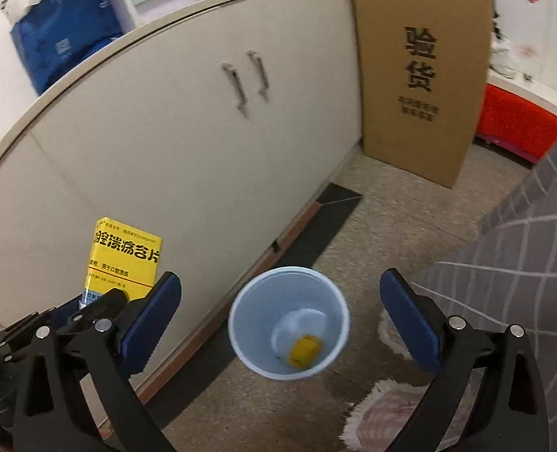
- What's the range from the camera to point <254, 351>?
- 550 millimetres
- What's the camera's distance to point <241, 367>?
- 682 millimetres
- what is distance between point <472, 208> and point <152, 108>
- 1079 millimetres
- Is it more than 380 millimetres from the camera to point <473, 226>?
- Yes
